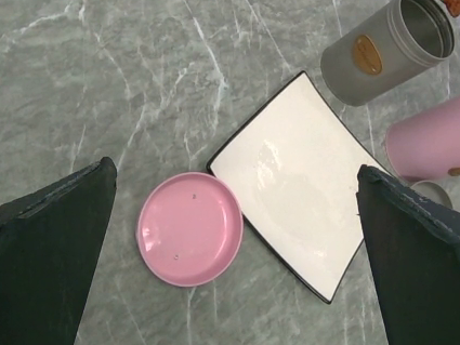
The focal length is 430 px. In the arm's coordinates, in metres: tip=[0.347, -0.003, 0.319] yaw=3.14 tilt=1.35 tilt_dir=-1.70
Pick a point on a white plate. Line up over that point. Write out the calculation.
White plate: at (290, 163)
Spot straight below the gripper: (90, 262)
Gap right in the image ~ 0.220 m
Gap up in the image ~ 0.133 m
Image right, in the arm's axes = (cos(yaw), sin(yaw)) = (cos(3.14), sin(3.14)) = (-1.000, 0.002)
Image up, in the arm's axes = (-sin(yaw), cos(yaw)) = (-0.002, -1.000)
Move = gap right * image right + gap up * image up = 0.220 * (-1.000, 0.002) + 0.133 * (-0.002, -1.000) = (-0.220, -0.133) m
New position = tip + move = (0.347, -0.003) + (-0.220, -0.133) = (0.127, -0.136) m
Length of the move = sqrt((-0.220)**2 + (-0.133)**2) = 0.257 m
Lined up before moving (within 0.02 m)? 0.257 >= 0.02, so no
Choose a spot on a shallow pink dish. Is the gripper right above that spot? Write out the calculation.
Shallow pink dish: at (189, 230)
Spot straight below the gripper: (90, 262)
Gap right in the image ~ 0.093 m
Gap up in the image ~ 0.037 m
Image right, in the arm's axes = (cos(yaw), sin(yaw)) = (cos(3.14), sin(3.14)) = (-1.000, 0.002)
Image up, in the arm's axes = (-sin(yaw), cos(yaw)) = (-0.002, -1.000)
Move = gap right * image right + gap up * image up = 0.093 * (-1.000, 0.002) + 0.037 * (-0.002, -1.000) = (-0.093, -0.037) m
New position = tip + move = (0.347, -0.003) + (-0.093, -0.037) = (0.254, -0.040) m
Length of the move = sqrt((-0.093)**2 + (-0.037)**2) = 0.100 m
Lined up (within 0.02 m)? 0.100 >= 0.02, so no
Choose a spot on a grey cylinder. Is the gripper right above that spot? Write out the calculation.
Grey cylinder: at (406, 38)
Spot straight below the gripper: (90, 262)
Gap right in the image ~ 0.301 m
Gap up in the image ~ 0.265 m
Image right, in the arm's axes = (cos(yaw), sin(yaw)) = (cos(3.14), sin(3.14)) = (-1.000, 0.002)
Image up, in the arm's axes = (-sin(yaw), cos(yaw)) = (-0.002, -1.000)
Move = gap right * image right + gap up * image up = 0.301 * (-1.000, 0.002) + 0.265 * (-0.002, -1.000) = (-0.302, -0.264) m
New position = tip + move = (0.347, -0.003) + (-0.302, -0.264) = (0.045, -0.267) m
Length of the move = sqrt((-0.302)**2 + (-0.264)**2) = 0.401 m
Lined up (within 0.02 m)? 0.401 >= 0.02, so no
